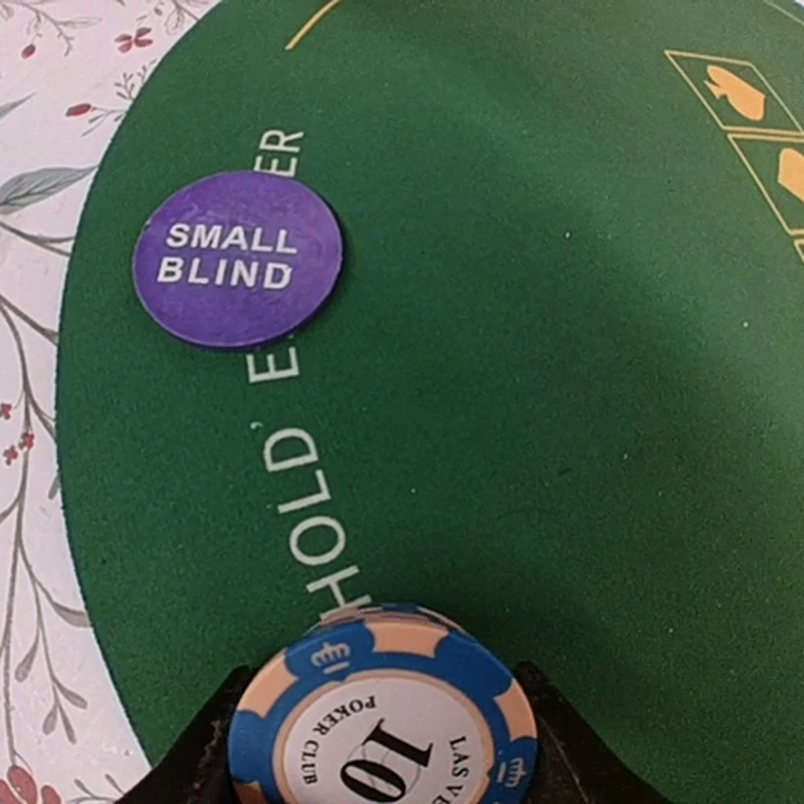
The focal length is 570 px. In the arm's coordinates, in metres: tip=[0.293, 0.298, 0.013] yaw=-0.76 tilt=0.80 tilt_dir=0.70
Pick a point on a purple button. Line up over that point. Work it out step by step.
Purple button: pixel (242, 252)
Going straight down, the gripper lands at: (384, 691)
Gap right in the image ≈ -0.030 m
Gap up in the image ≈ 0.089 m
Image right, in the arm's axes = (cos(yaw), sin(yaw)) = (cos(-0.76), sin(-0.76)) = (0.725, -0.689)
Image up, in the arm's axes = (-sin(yaw), cos(yaw)) = (0.689, 0.725)
Move = gap right * image right + gap up * image up = -0.030 * (0.725, -0.689) + 0.089 * (0.689, 0.725) = (0.040, 0.085) m
New position = tip + move = (0.293, 0.298) + (0.040, 0.085) = (0.333, 0.383) m
Length of the move = sqrt(0.040^2 + 0.085^2) = 0.094 m
Lined up before moving (within 0.02 m)? 0.094 >= 0.02, so no
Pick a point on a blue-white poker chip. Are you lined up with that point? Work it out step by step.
Blue-white poker chip: pixel (386, 707)
Going straight down, the gripper lands at: (384, 691)
Gap right in the image ≈ -0.003 m
Gap up in the image ≈ 0.002 m
Image right, in the arm's axes = (cos(yaw), sin(yaw)) = (cos(-0.76), sin(-0.76)) = (0.725, -0.689)
Image up, in the arm's axes = (-sin(yaw), cos(yaw)) = (0.689, 0.725)
Move = gap right * image right + gap up * image up = -0.003 * (0.725, -0.689) + 0.002 * (0.689, 0.725) = (-0.001, 0.004) m
New position = tip + move = (0.293, 0.298) + (-0.001, 0.004) = (0.292, 0.302) m
Length of the move = sqrt((-0.001)^2 + 0.004^2) = 0.004 m
Lined up (within 0.02 m)? 0.004 < 0.02, so yes
